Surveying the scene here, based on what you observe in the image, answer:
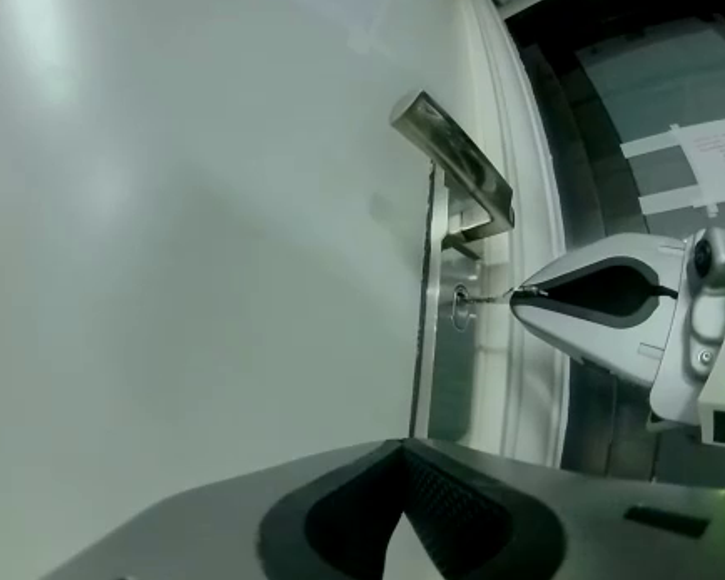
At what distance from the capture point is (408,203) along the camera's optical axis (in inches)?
7.87

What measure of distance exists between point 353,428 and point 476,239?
0.18 metres

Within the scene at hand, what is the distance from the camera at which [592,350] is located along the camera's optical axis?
102 mm

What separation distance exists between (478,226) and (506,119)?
24.9 centimetres

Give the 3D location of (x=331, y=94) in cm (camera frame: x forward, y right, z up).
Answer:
(17.1, -2.7, 14.9)

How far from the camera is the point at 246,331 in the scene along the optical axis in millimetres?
121

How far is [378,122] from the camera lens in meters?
0.19

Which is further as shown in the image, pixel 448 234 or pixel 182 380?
pixel 448 234

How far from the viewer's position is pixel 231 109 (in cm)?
12.8

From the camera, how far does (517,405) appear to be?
0.642 feet

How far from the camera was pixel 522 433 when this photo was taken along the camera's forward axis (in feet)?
0.63

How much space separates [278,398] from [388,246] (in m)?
0.12

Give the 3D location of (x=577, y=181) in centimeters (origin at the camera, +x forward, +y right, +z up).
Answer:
(42.4, 46.2, 25.8)

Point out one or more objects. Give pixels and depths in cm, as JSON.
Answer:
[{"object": "keyhole", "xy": [460, 305], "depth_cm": 19.9}]

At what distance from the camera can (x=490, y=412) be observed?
19.4 cm

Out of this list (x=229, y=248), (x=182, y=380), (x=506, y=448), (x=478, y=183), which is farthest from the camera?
(x=506, y=448)

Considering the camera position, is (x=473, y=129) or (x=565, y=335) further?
(x=473, y=129)

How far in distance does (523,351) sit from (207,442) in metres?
0.26
